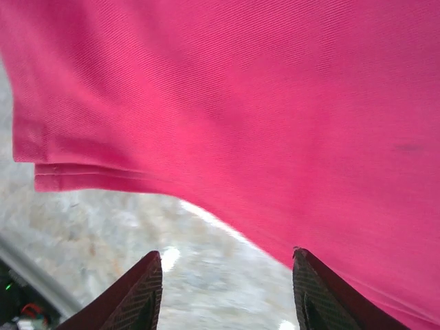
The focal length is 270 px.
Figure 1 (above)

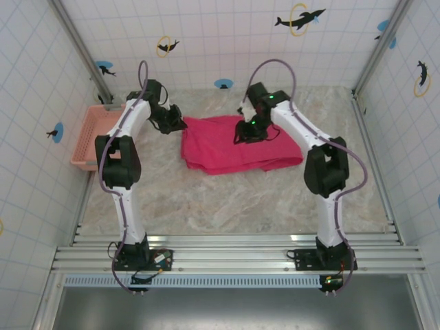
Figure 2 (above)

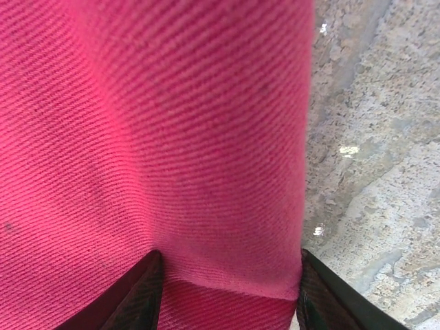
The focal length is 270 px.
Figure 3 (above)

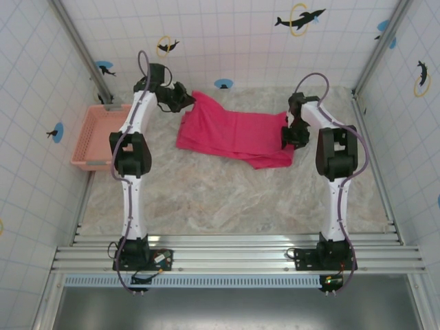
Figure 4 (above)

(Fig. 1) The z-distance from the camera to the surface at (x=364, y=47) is 15 cm.
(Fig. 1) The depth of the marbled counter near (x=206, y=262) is 26 cm.
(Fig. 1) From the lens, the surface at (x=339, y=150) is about 16 cm away.
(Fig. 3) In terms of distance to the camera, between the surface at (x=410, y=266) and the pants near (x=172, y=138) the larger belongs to the surface at (x=410, y=266).
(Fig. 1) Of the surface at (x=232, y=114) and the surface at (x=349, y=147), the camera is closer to the surface at (x=349, y=147).
